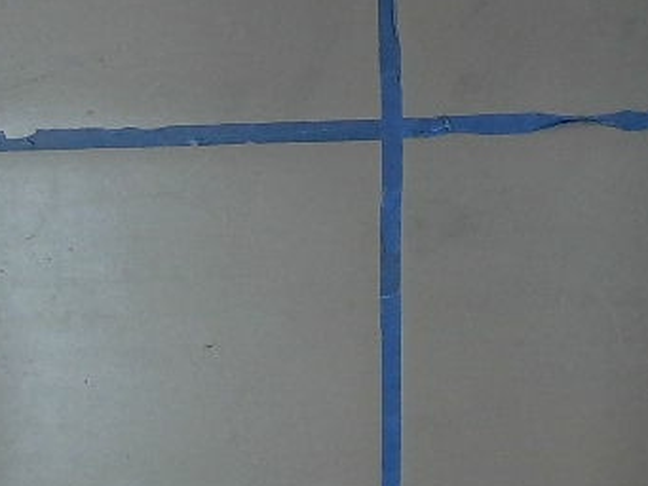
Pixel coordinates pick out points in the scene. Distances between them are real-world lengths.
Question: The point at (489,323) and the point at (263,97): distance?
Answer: 16.2 cm

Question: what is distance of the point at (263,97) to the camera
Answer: 42.4 cm

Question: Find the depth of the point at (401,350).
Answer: 45.8 cm

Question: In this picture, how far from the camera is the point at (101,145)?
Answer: 42.7 cm

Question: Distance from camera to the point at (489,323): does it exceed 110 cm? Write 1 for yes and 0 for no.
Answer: 0

